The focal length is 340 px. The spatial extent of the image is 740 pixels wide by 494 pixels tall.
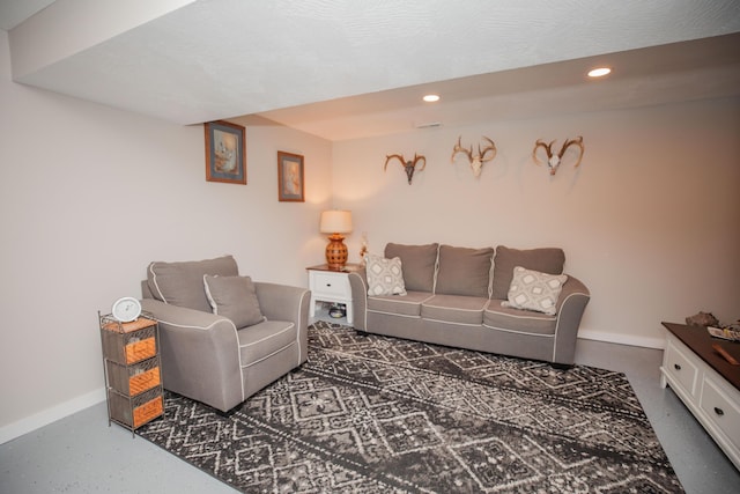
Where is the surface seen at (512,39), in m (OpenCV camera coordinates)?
(0.60, -0.88, 1.44)

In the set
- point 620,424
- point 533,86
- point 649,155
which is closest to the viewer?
point 620,424

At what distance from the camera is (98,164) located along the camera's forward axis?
2320mm

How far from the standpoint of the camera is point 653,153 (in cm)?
326

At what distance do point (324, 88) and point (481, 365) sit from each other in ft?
8.17

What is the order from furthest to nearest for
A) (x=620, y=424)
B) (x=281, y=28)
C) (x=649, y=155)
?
(x=649, y=155)
(x=620, y=424)
(x=281, y=28)

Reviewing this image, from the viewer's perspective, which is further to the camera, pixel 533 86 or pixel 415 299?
pixel 415 299

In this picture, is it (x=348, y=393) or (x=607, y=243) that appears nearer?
(x=348, y=393)

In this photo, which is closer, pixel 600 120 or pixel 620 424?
pixel 620 424

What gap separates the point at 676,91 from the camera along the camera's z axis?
2846 millimetres

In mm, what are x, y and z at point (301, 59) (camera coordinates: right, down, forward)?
(-333, -907, 1647)

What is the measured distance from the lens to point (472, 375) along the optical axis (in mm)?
2752

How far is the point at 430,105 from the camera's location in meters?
3.18

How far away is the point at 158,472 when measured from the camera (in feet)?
5.71

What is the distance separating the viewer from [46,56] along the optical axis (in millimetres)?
1728

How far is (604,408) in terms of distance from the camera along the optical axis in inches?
89.2

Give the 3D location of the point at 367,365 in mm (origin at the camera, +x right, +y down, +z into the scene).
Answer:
(-25, 1018, 2938)

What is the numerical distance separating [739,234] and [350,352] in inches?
144

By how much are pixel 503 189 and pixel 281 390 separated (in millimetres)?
3067

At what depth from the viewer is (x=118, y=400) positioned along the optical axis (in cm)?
210

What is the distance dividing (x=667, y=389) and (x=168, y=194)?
413cm

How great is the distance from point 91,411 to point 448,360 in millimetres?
2666

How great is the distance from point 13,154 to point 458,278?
3.58m
